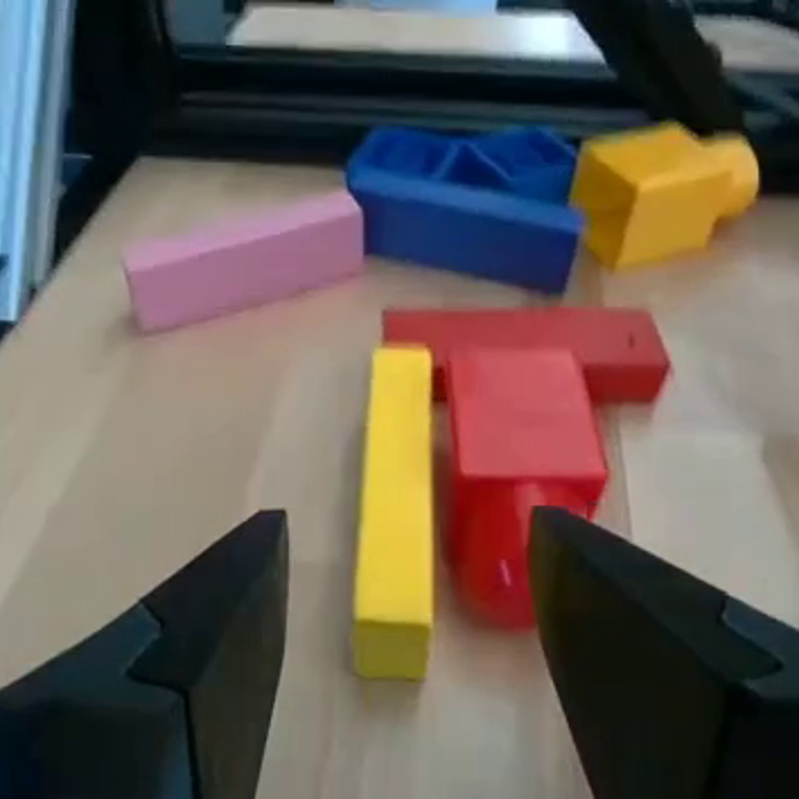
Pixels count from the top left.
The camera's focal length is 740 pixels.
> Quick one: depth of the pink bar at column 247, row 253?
Roughly 0.217 metres.
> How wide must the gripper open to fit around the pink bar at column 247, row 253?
Roughly 0.027 metres.
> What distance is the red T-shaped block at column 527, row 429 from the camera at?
Roughly 0.148 metres.
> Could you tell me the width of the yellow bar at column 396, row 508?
Roughly 0.015 metres.
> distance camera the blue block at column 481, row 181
Roughly 0.243 metres.
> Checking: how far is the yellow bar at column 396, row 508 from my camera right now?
Roughly 0.141 metres.
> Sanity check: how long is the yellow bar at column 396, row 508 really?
Roughly 0.073 metres.
